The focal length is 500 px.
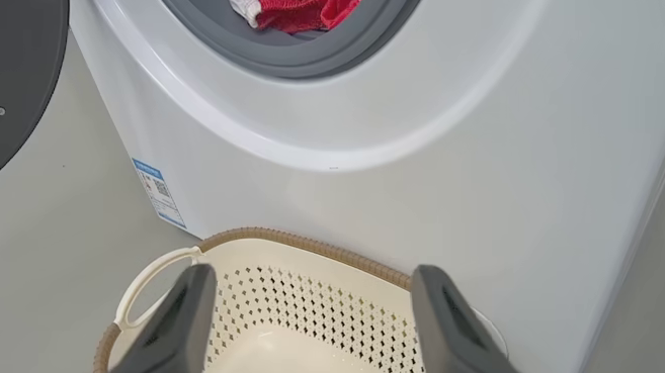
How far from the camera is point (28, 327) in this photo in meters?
0.618

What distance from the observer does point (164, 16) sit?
469mm

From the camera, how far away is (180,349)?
0.074 metres

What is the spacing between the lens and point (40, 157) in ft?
3.202

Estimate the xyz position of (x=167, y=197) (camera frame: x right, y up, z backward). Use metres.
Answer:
(-0.230, -0.016, -0.672)

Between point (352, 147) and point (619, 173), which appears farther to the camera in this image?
point (352, 147)

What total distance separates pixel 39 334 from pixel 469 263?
1.795ft

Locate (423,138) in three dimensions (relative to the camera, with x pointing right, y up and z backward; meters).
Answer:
(0.062, 0.032, -0.347)

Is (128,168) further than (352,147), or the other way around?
(128,168)

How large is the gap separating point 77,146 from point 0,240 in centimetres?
27.7

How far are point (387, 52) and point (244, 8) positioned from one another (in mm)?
169

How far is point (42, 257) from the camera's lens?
2.386 feet

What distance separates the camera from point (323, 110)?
41.4 centimetres

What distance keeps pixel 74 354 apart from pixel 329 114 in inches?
17.40

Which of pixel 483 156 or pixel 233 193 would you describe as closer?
pixel 483 156

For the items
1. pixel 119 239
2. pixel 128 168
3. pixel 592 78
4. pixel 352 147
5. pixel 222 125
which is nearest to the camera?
pixel 592 78

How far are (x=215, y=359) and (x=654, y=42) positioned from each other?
0.485 m

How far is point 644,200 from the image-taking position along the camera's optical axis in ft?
0.923

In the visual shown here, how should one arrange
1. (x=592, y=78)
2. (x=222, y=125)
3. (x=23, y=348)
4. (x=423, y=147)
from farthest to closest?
(x=23, y=348), (x=222, y=125), (x=423, y=147), (x=592, y=78)

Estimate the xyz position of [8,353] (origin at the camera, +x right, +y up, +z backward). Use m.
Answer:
(-0.412, -0.213, -0.588)

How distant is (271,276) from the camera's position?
0.535 m

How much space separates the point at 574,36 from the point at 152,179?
55.4 centimetres

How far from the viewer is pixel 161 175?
0.638 metres
